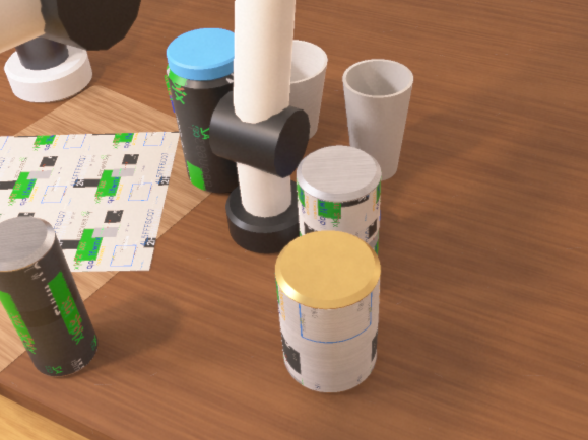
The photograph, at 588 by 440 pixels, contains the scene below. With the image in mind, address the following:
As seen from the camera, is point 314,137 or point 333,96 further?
point 333,96

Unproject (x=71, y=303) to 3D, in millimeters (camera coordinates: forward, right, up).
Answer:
(533, -166, -63)

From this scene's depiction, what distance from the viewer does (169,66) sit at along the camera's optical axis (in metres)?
0.65

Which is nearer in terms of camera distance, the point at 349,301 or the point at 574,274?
the point at 349,301

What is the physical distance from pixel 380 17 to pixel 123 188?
44.6cm

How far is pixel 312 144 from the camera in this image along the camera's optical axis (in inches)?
30.47

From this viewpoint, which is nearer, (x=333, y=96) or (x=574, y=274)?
(x=574, y=274)

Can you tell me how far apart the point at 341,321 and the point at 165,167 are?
1.129 feet

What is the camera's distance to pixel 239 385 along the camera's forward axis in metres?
0.56

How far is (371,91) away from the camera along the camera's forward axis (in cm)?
70.8

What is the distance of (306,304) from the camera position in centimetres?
47.6

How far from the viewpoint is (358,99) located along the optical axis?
652 mm

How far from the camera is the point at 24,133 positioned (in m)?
0.81

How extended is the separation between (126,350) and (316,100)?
32.4 centimetres

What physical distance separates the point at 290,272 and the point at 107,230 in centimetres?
26.8

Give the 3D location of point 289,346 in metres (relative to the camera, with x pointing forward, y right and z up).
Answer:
(0.527, -0.003, -0.094)

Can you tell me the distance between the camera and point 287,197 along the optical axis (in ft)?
2.11
